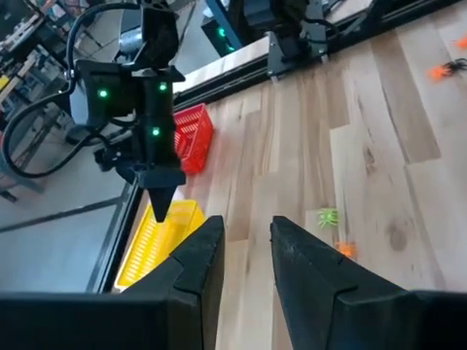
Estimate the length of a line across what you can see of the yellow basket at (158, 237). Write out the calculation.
True span ≈ 15.2 cm
Edges: (120, 265), (190, 200)
Span in the image = √((190 - 120)² + (265 - 200)²) = 96 px
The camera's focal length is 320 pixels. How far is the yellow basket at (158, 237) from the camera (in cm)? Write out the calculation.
Distance = focal length · true span / span in the image = 320 · 15.2 / 96 = 50.7 cm
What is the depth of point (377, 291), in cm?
6.0
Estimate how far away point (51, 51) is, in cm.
397.9
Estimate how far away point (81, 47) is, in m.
5.40
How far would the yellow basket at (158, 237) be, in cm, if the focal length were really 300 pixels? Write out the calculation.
Distance = focal length · true span / span in the image = 300 · 15.2 / 96 = 47.5 cm
